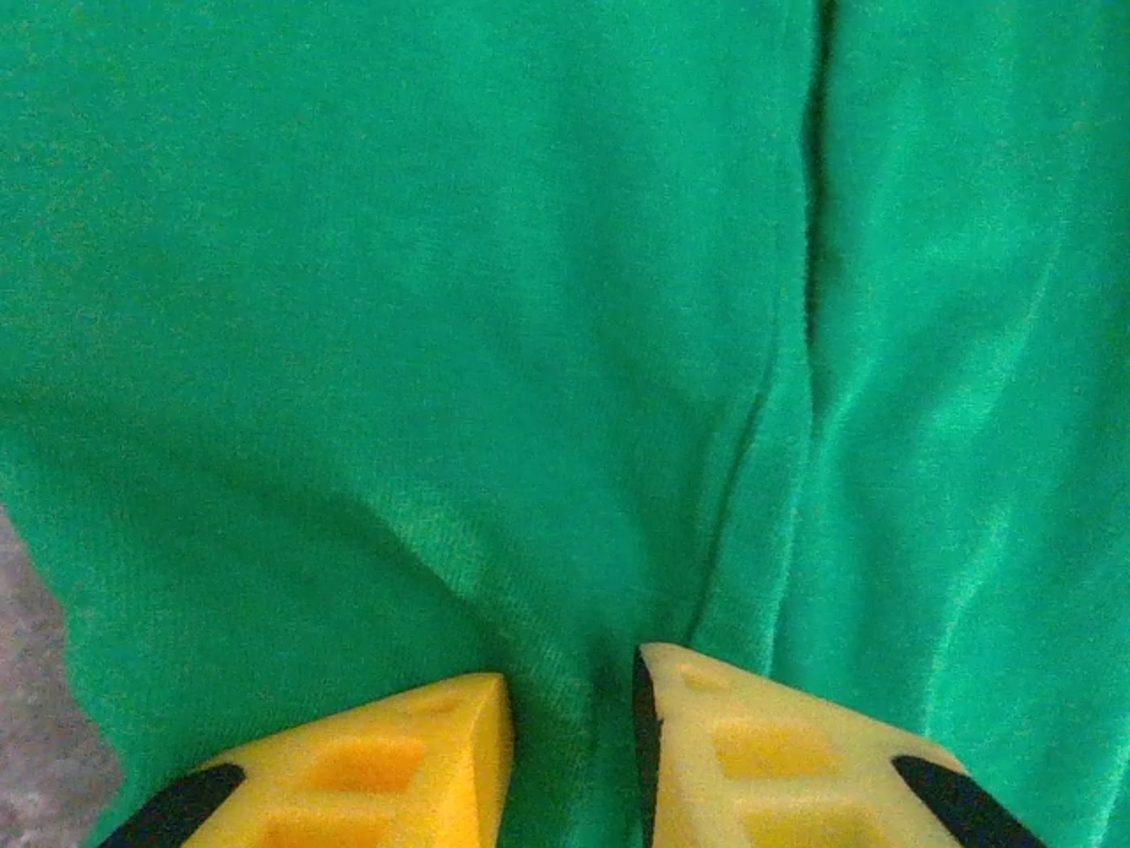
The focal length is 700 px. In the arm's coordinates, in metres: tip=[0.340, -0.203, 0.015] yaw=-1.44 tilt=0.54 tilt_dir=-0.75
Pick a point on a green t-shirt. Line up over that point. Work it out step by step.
Green t-shirt: pixel (523, 340)
Spot straight below the gripper: (565, 682)
Gap right in the image ≈ -0.004 m
Gap up in the image ≈ 0.046 m
Image right, in the arm's axes = (cos(yaw), sin(yaw)) = (cos(-1.44), sin(-1.44)) = (0.130, -0.991)
Image up, in the arm's axes = (-sin(yaw), cos(yaw)) = (0.991, 0.130)
Move = gap right * image right + gap up * image up = -0.004 * (0.130, -0.991) + 0.046 * (0.991, 0.130) = (0.045, 0.010) m
New position = tip + move = (0.340, -0.203) + (0.045, 0.010) = (0.385, -0.193) m
Distance to move = sqrt(0.045^2 + 0.010^2) = 0.046 m
Lined up already (within 0.02 m)? 0.046 >= 0.02, so no
